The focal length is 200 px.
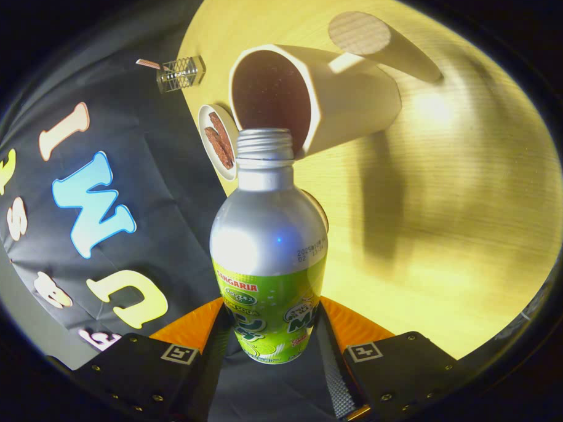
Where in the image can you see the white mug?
[328,101]

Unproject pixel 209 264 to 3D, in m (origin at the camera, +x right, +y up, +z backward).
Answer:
(-0.275, -0.235, -0.711)

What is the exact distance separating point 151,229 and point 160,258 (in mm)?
127

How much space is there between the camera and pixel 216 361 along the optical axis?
0.247 ft

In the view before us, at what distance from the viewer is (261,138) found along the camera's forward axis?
0.268 feet

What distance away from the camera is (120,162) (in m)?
0.536

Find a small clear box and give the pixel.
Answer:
(181, 74)

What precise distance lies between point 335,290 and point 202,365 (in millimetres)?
389

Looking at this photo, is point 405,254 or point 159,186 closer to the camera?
point 405,254

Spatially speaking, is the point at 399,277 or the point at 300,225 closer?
the point at 300,225

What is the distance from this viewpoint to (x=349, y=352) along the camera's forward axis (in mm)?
64

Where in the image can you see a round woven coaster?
(359, 32)

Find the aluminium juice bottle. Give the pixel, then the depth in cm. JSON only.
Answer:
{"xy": [267, 237], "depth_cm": 8.2}

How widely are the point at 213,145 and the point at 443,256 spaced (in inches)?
20.29

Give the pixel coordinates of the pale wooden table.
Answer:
(458, 237)

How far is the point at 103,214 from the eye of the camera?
0.517m

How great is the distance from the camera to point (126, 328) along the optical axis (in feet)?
1.751

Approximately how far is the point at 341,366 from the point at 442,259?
199mm

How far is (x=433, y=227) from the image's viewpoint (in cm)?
17.2

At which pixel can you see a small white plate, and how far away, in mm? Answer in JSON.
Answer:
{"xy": [218, 141], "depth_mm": 424}

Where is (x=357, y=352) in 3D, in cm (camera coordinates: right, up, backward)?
(3.5, -7.0, -6.2)

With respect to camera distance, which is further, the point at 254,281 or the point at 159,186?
the point at 159,186

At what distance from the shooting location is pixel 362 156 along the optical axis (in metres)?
0.205
